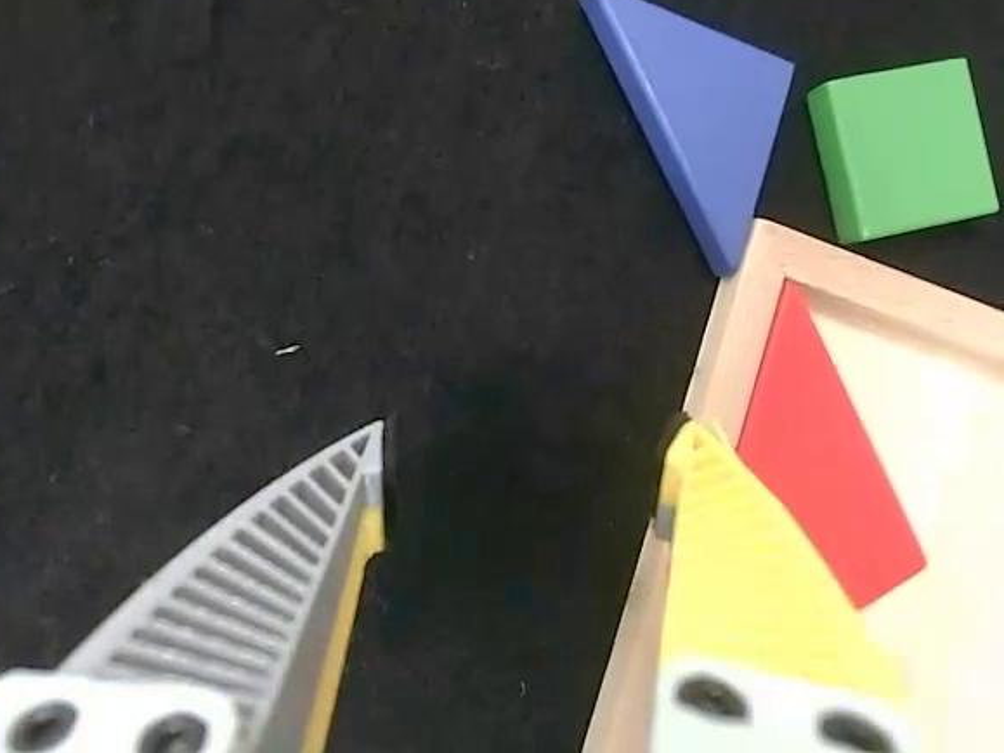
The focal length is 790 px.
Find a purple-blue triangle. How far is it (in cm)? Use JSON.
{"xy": [692, 103], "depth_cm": 16.4}
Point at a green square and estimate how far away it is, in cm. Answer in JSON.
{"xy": [900, 146], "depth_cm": 16.8}
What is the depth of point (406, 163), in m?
0.157
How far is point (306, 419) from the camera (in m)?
0.151
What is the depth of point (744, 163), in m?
0.165
